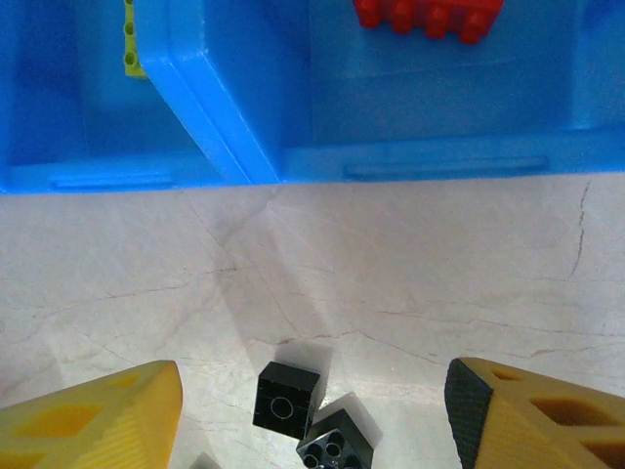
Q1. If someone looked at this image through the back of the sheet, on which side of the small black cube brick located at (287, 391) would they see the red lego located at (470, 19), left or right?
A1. left

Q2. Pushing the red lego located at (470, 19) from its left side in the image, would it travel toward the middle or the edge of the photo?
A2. the edge

